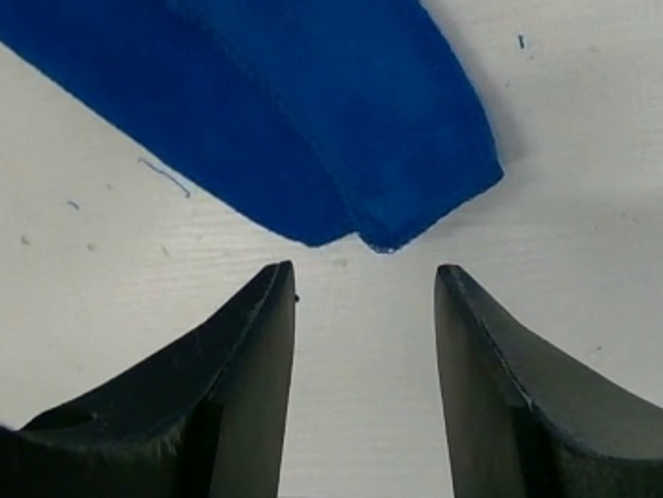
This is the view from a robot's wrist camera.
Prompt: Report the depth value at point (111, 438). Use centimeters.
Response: 6.7 cm

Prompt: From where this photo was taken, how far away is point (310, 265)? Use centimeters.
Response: 26.4 cm

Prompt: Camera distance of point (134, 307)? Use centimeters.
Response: 29.8 cm

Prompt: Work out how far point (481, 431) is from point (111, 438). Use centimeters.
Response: 4.7 cm

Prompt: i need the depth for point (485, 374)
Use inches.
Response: 3.6 in

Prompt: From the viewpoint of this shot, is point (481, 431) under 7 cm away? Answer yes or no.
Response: No

